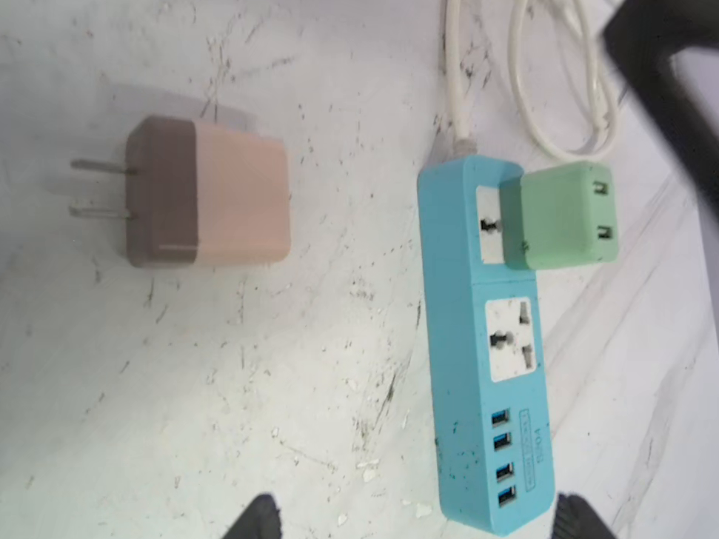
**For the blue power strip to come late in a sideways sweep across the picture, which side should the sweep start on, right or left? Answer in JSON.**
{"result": "left"}

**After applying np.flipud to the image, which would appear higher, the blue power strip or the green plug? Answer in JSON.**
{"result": "the blue power strip"}

